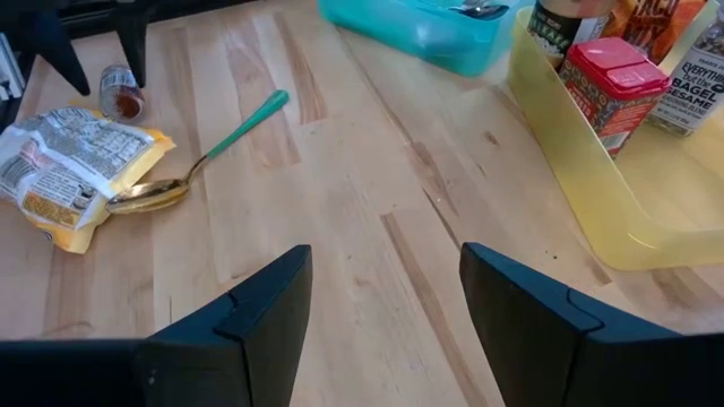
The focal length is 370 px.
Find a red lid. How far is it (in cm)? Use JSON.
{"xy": [619, 69], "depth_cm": 26.7}
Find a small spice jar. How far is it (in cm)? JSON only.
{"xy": [121, 96], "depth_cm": 37.0}
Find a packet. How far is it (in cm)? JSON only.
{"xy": [76, 156], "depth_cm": 29.7}
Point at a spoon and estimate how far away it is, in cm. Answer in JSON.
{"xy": [154, 196], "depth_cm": 30.0}
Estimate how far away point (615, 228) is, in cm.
24.7
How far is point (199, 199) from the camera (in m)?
0.32
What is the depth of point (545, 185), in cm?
30.9
